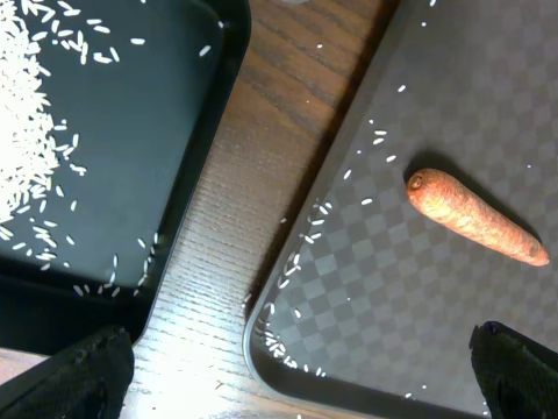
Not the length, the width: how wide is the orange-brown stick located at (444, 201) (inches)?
Probably around 0.9 inches.
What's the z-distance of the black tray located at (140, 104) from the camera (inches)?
Close to 7.3 inches.
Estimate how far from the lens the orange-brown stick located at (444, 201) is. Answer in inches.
Close to 8.3 inches.
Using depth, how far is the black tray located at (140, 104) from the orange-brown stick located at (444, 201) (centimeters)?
Somewhere around 16.9 centimeters.
